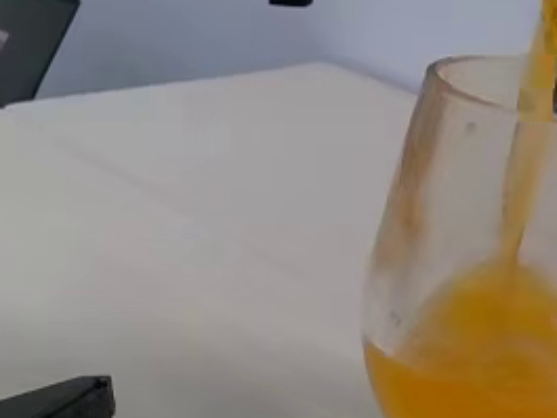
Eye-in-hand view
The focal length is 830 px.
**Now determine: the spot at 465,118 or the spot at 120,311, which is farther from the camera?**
The spot at 120,311

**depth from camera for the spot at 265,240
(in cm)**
51.3 cm

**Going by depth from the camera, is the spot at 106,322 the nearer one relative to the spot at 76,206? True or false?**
True

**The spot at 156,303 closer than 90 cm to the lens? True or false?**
True

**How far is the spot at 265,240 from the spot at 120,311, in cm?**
12.3 cm

